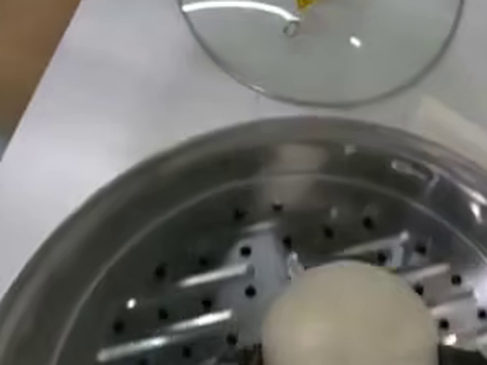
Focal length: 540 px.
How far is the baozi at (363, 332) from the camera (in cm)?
23.6
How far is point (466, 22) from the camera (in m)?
0.535
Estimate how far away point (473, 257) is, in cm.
31.6
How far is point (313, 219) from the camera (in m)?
0.319
